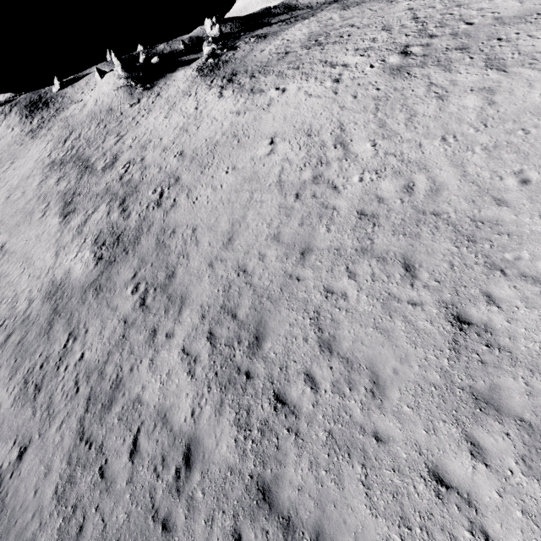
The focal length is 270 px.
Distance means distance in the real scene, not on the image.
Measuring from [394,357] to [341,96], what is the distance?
58.9ft

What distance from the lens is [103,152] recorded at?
28578mm

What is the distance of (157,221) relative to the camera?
16.8 meters

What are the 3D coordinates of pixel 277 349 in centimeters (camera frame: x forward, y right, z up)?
(918, 24, -268)

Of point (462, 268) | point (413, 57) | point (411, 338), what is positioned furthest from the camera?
point (413, 57)

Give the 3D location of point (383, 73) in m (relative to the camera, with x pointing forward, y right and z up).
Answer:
(18.11, 7.56, 13.16)

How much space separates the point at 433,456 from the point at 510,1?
85.3 ft

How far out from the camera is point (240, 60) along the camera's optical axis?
3522 cm

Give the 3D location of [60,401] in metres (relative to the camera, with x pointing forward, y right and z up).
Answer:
(10.47, -8.13, -5.09)

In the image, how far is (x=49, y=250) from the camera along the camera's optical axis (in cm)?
1892

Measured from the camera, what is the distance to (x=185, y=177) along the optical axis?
62.7 ft

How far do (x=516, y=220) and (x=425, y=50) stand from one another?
607 inches

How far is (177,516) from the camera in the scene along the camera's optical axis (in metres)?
6.92

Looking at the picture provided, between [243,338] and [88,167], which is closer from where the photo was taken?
[243,338]

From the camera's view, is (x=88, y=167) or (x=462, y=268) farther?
(x=88, y=167)

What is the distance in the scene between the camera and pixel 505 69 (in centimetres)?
1364

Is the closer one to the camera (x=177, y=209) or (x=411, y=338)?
(x=411, y=338)

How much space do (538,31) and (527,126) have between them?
26.3 ft

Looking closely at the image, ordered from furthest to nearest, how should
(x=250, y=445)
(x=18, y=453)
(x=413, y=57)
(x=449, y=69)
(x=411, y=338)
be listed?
(x=413, y=57), (x=449, y=69), (x=18, y=453), (x=411, y=338), (x=250, y=445)

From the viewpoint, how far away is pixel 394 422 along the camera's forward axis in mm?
6828

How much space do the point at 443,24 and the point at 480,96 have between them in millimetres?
10314

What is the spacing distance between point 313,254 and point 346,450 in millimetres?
7007

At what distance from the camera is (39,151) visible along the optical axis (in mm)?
38219
